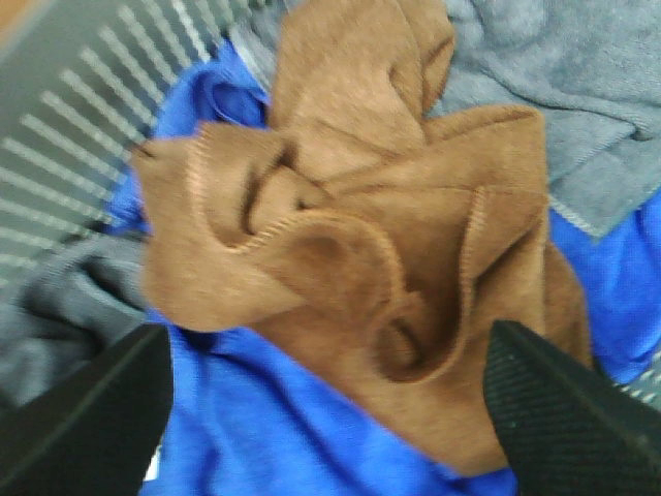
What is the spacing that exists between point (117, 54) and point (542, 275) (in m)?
0.193

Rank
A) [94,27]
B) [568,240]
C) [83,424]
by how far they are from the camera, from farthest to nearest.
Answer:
[568,240] → [94,27] → [83,424]

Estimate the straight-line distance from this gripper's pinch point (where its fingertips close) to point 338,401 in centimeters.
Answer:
11.8

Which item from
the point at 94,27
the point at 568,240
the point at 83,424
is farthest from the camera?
the point at 568,240

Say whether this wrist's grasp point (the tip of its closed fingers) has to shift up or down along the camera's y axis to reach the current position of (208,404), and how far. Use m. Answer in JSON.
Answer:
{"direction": "down", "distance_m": 0.046}

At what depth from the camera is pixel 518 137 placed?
0.220m

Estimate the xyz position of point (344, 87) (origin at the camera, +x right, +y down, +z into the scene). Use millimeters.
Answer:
(6, -56, 207)

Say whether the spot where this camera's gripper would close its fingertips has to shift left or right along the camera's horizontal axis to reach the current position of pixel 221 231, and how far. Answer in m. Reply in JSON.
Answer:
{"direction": "left", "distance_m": 0.041}

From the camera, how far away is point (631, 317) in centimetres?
24.2

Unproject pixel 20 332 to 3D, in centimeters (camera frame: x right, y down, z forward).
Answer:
(-13.2, 4.6, 22.1)

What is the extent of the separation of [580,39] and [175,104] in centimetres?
19.9

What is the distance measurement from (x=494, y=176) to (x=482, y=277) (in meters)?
0.043

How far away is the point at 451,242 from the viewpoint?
8.07 inches

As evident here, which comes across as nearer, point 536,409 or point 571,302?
point 536,409

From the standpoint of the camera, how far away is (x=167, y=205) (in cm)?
22.1

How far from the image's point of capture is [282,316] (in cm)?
22.8

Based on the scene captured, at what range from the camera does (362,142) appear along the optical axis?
0.215m

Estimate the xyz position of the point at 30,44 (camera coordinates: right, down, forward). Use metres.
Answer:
(-0.097, -0.058, 0.167)

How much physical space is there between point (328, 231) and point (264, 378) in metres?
0.093

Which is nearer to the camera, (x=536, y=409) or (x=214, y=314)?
(x=536, y=409)

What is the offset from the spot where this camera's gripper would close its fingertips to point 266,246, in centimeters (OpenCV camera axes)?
(-2.4, -2.4, 7.6)

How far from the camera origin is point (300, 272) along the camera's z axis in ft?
0.688

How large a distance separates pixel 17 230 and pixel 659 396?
28.6 centimetres

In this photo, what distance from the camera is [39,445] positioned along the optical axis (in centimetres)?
6.9

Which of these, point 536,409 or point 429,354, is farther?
point 429,354

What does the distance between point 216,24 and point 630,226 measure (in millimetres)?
226

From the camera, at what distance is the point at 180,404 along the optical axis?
0.220 meters
